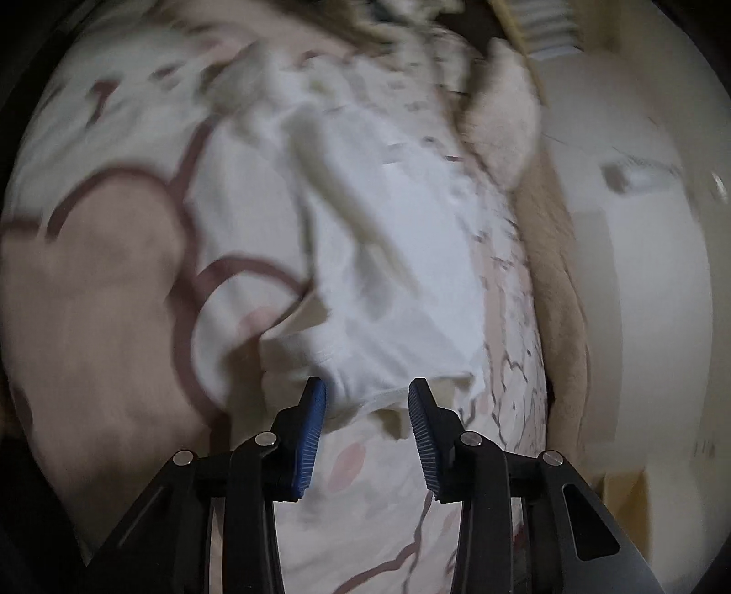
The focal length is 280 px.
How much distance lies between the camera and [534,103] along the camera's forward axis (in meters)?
0.590

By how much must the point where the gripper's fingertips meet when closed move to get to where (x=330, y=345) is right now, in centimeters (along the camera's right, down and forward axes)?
(-2.2, -1.9, 2.0)

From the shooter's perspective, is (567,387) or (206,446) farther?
(567,387)

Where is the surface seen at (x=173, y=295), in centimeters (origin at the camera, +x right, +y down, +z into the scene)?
(-9.2, -0.8, 11.0)

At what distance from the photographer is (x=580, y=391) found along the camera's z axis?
0.844 metres

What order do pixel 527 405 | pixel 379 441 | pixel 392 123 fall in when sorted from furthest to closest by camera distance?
pixel 527 405
pixel 392 123
pixel 379 441

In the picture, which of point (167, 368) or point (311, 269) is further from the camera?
point (311, 269)

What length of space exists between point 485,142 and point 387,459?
0.734 m

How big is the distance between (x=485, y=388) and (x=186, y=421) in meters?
0.422

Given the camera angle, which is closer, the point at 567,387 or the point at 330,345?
the point at 330,345

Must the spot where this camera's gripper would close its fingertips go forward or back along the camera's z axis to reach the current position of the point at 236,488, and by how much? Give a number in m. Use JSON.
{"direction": "back", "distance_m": 0.077}

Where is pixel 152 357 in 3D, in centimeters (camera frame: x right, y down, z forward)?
(-9.7, 2.0, 9.8)

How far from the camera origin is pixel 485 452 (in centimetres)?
6.5

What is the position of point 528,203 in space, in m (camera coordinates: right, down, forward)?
(0.577, -0.397, 0.840)

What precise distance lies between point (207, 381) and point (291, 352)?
0.046m

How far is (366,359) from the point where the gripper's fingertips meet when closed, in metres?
0.043

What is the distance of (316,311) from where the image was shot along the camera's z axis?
15.5 cm

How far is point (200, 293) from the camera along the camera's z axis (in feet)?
0.394

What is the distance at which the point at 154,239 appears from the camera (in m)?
0.103

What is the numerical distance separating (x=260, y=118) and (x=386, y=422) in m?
0.245

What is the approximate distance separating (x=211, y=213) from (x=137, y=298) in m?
0.060

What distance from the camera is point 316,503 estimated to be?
5.79 inches

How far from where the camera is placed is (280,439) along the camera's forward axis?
0.074 metres

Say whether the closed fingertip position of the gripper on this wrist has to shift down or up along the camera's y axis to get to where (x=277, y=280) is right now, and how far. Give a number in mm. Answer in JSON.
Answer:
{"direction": "up", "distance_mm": 55}

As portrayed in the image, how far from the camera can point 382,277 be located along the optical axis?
0.637 feet

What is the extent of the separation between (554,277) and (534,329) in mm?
206

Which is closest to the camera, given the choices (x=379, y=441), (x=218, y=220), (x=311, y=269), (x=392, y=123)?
(x=218, y=220)
